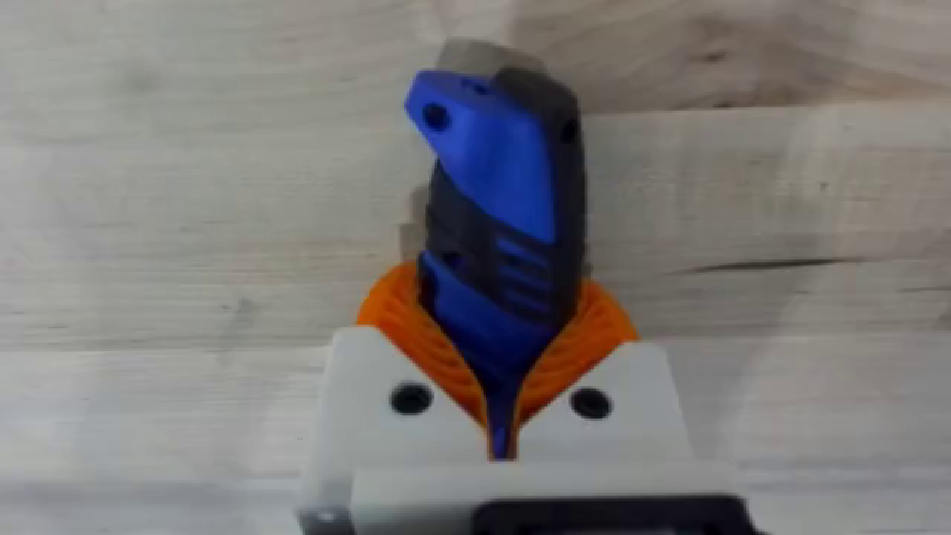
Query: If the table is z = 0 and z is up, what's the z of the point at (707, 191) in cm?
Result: 0.0
